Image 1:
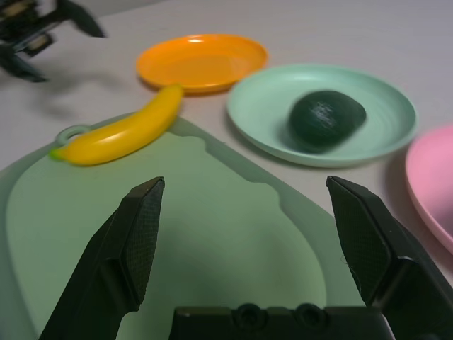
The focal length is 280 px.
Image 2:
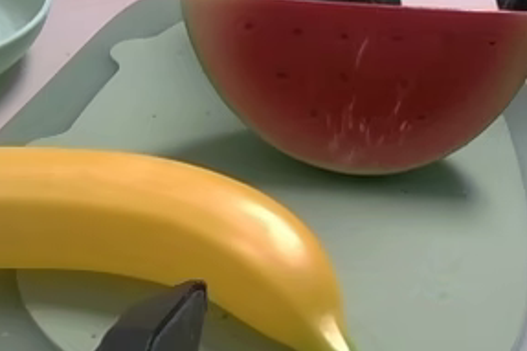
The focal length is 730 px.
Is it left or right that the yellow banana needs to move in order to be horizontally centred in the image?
right
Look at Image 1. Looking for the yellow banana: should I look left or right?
left
